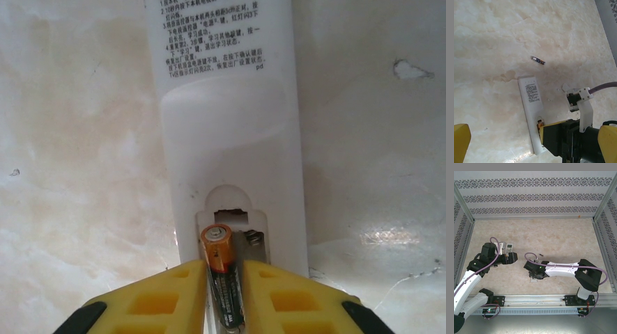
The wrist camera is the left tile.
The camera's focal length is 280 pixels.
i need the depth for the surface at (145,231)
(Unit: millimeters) 126
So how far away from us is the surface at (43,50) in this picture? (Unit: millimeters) 121
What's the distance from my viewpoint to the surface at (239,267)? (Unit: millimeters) 96
